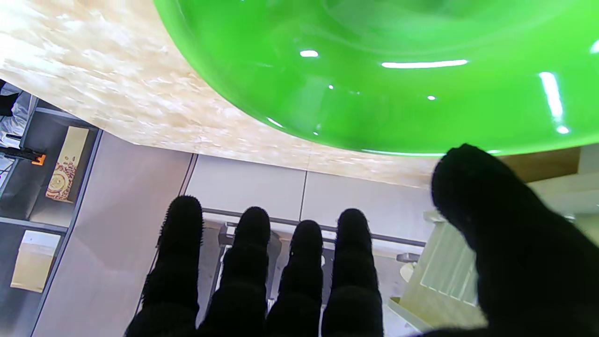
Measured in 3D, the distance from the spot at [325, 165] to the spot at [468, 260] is 0.243 m.
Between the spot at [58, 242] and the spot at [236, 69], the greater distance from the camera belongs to the spot at [58, 242].
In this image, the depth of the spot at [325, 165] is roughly 0.451 m.
